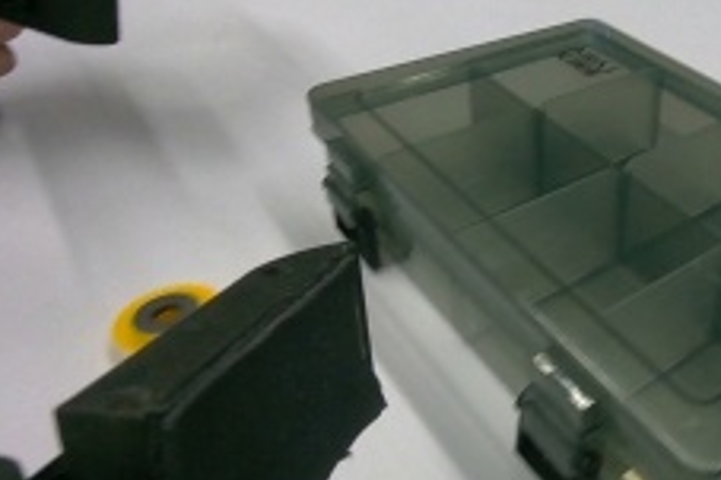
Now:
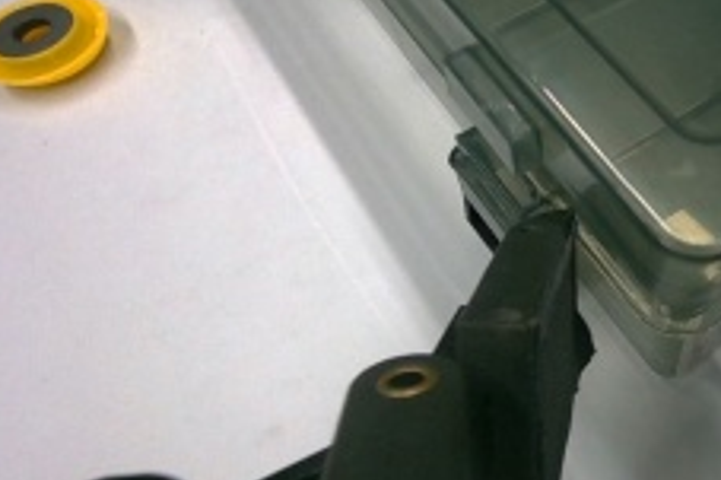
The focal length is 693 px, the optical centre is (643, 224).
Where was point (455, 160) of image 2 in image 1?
[525, 402]
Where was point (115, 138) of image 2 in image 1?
hidden
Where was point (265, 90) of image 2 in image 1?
hidden
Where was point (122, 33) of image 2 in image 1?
hidden
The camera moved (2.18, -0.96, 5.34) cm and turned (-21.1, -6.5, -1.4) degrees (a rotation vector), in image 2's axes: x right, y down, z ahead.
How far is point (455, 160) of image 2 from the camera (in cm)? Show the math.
Same point in image 1: (525, 402)
Lens distortion: small
Corrected for the turn = (525, 402) rotated by (21.1, 6.5, 1.4) degrees = (606, 140)
Shift in x = 606 - 455 = 151 px
Pixels from centre = 606 - 643 = -37 px
Depth = (focal length * move right - pixels from centre * move ahead) / shift = (693 * 2.18 - (-37) * 5.34) / 151 = (1510.74 - (-197.58)) / 151 = 1708.32 / 151 = 11.3 cm
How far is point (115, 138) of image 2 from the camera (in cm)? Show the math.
Same point in image 1: hidden, so can't triangulate
Estimated depth ~ 15.5 cm
